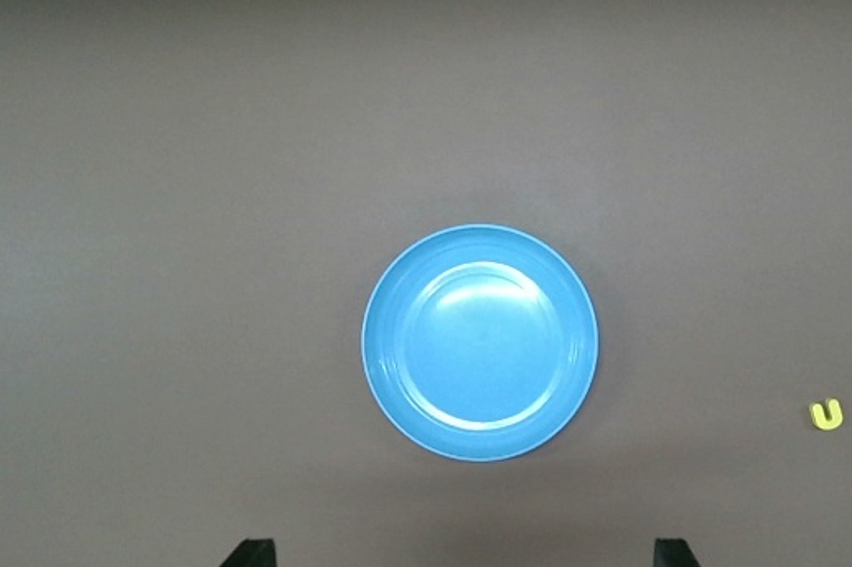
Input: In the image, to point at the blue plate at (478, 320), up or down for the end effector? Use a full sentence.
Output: Going by the hand-eye camera, the hand must shift toward the blue plate up.
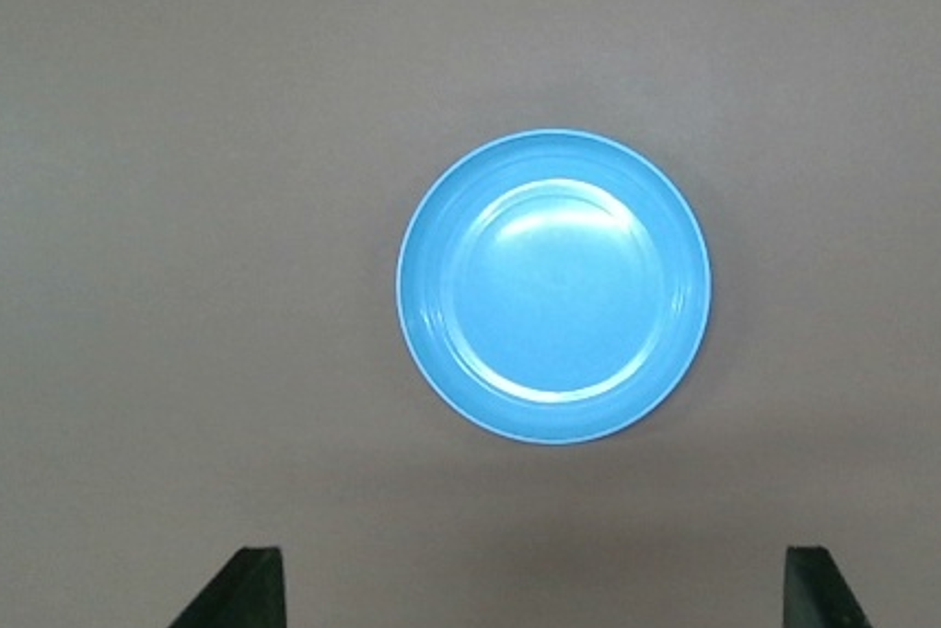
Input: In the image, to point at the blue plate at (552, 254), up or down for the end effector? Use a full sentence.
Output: Going by the hand-eye camera, the hand must shift toward the blue plate up.
